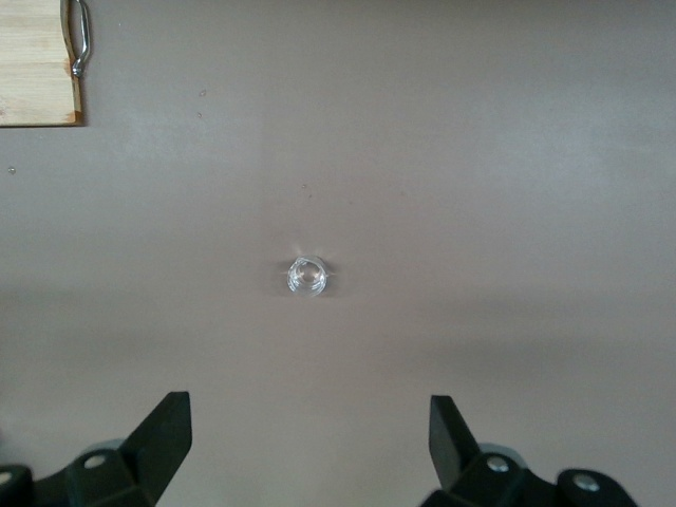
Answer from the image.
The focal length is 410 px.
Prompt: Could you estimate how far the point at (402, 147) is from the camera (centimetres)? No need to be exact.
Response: 55 centimetres

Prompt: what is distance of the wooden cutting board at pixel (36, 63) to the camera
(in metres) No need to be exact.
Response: 0.51 metres

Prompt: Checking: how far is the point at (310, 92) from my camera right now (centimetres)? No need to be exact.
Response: 54 centimetres

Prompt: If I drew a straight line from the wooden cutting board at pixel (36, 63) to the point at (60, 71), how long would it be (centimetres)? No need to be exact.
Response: 3 centimetres

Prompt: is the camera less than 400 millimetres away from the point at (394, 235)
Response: No

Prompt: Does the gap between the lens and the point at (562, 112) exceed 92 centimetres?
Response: No

